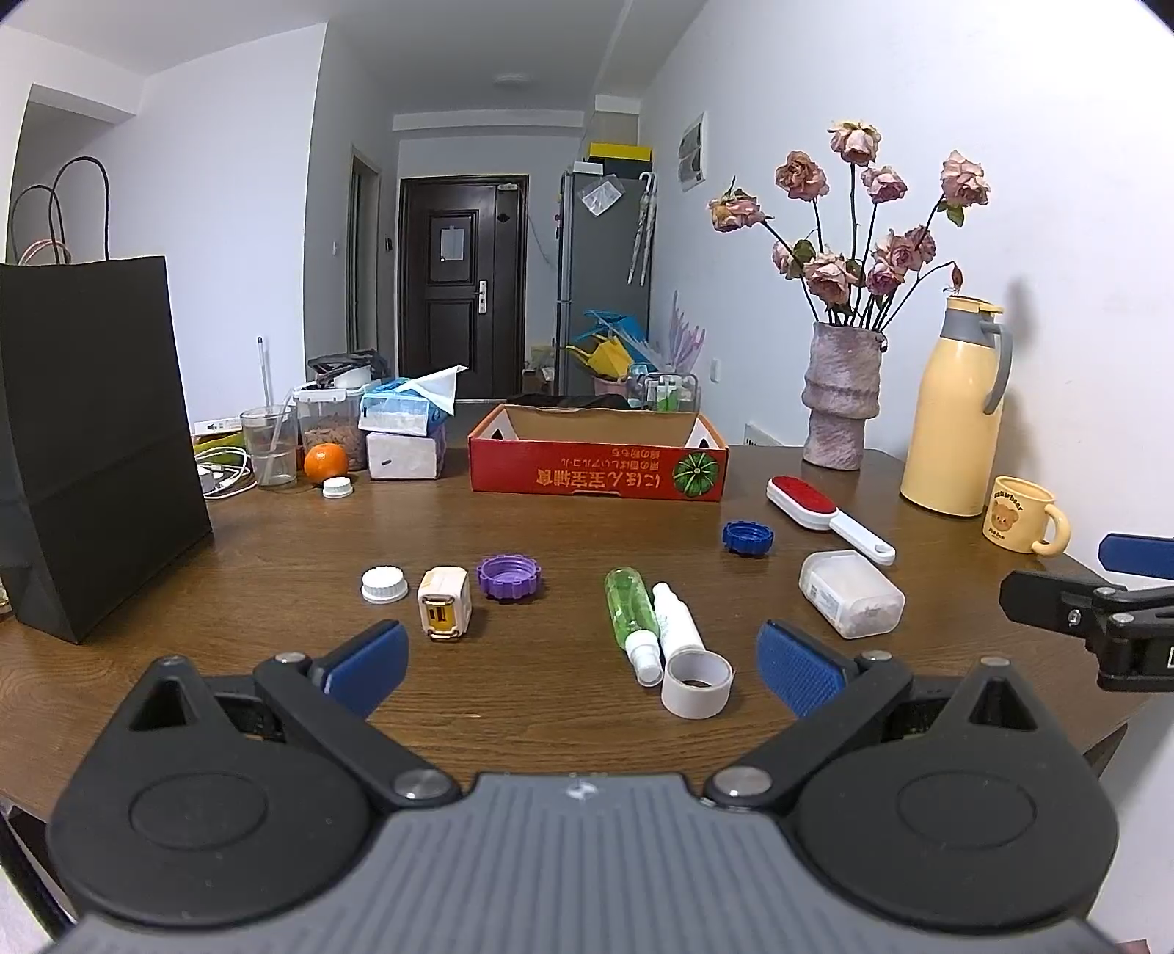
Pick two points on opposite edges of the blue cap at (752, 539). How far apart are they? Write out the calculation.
Physical span ≈ 5.5 cm
Edges: (721, 536), (773, 541)
Span in pixels = √((773 - 721)² + (541 - 536)²) = 52 px
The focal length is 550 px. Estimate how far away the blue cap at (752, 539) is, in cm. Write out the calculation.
Distance = focal length · physical span / span in pixels = 550 · 5.5 / 52 = 58.2 cm
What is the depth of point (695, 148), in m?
2.192
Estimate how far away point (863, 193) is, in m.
1.068
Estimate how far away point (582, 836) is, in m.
0.051
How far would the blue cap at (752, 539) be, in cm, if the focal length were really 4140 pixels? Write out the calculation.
Distance = focal length · physical span / span in pixels = 4140 · 5.5 / 52 = 437.9 cm
